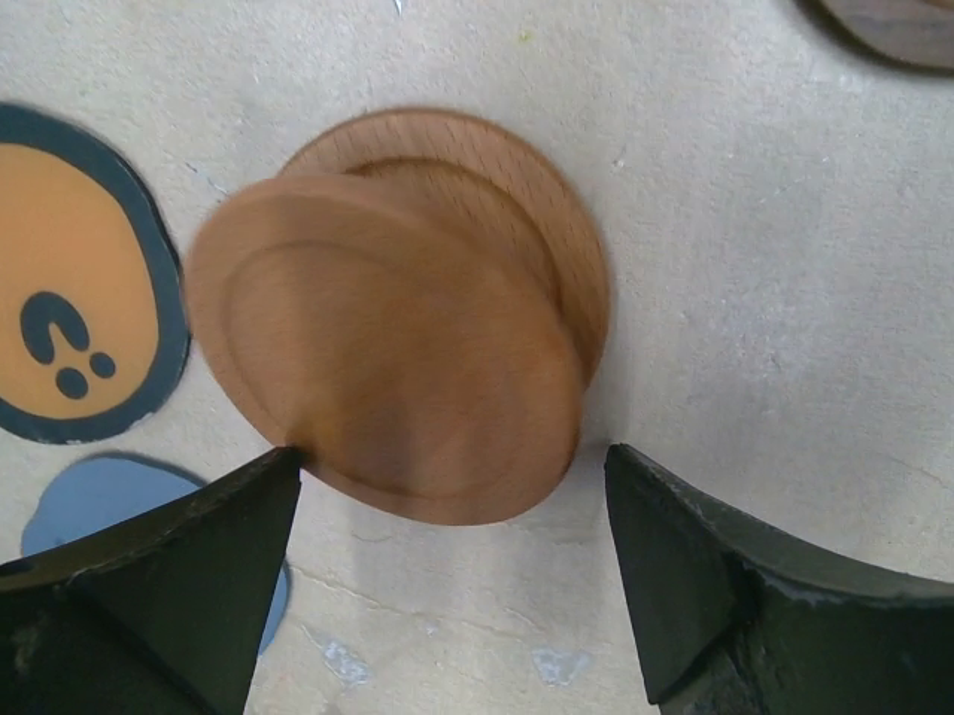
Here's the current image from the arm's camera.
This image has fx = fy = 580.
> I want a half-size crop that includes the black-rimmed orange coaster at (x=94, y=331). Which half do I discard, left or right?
Right
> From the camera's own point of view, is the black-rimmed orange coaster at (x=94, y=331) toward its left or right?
Left
